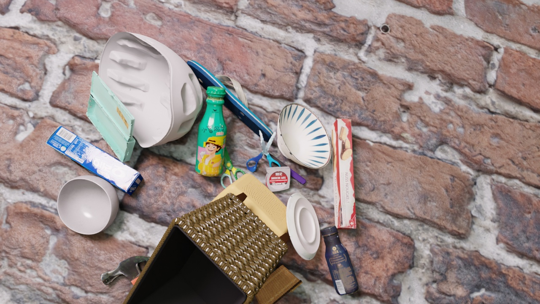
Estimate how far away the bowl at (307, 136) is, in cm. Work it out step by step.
Edge pixels: (304, 106), (305, 166)
True size ≈ 15.1 cm
Size in the image = sqrt((305 - 304)^2 + (166 - 106)^2) = 60 px
Focal length ≈ 390 px
Depth = focal length * true size / size in the image = 390 * 15.1 / 60 = 98.2 cm
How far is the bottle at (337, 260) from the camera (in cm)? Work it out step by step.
Edge pixels: (328, 226), (349, 294)
True size ≈ 17.1 cm
Size in the image = sqrt((349 - 328)^2 + (294 - 226)^2) = 71 px
Depth = focal length * true size / size in the image = 390 * 17.1 / 71 = 93.9 cm
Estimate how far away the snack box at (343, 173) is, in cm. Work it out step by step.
Edge pixels: (341, 118), (345, 229)
True size ≈ 27.8 cm
Size in the image = sqrt((345 - 341)^2 + (229 - 118)^2) = 111 px
Depth = focal length * true size / size in the image = 390 * 27.8 / 111 = 97.7 cm
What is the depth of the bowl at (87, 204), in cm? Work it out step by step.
Edge pixels: (56, 204), (119, 204)
True size ≈ 14.3 cm
Size in the image = 119 - 56 = 63 px
Depth = focal length * true size / size in the image = 390 * 14.3 / 63 = 88.5 cm
